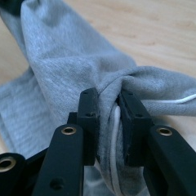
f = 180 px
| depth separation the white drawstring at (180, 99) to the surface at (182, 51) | 5 inches |
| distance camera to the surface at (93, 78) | 4 inches |
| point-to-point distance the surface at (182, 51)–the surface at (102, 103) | 8 inches |
